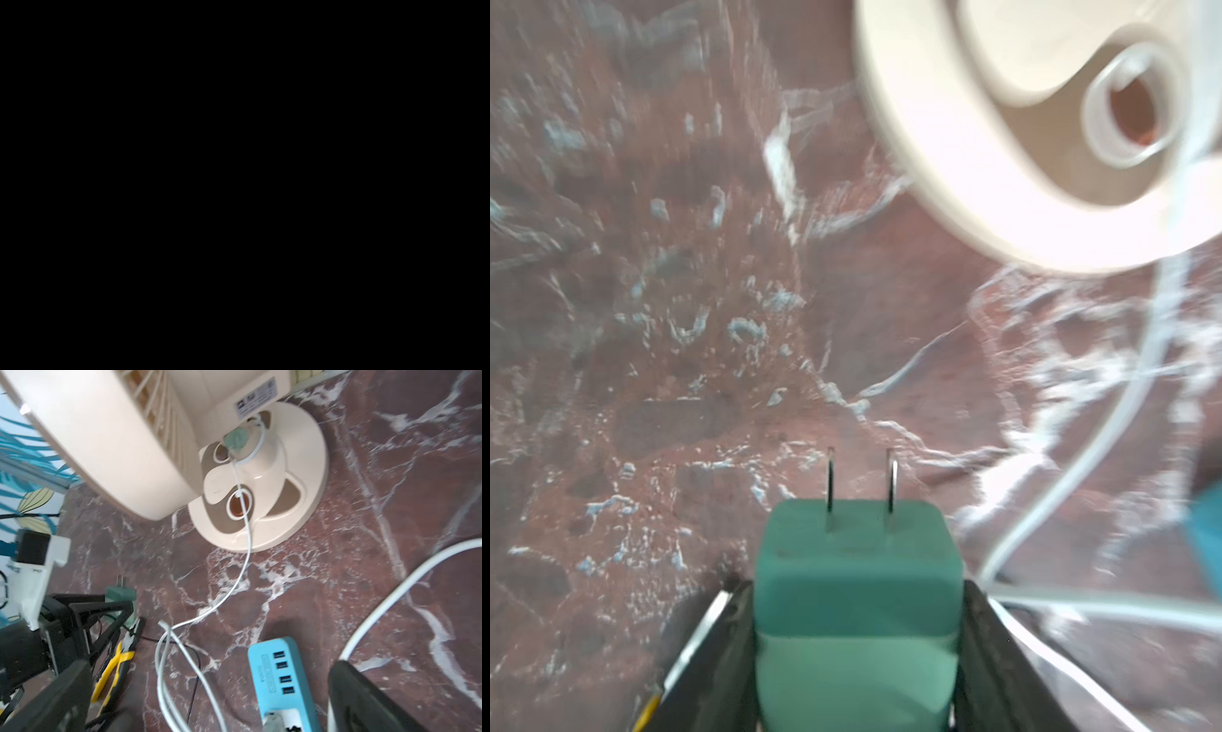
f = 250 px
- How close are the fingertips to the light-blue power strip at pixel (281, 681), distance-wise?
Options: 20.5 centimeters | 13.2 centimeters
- 20.5 centimeters
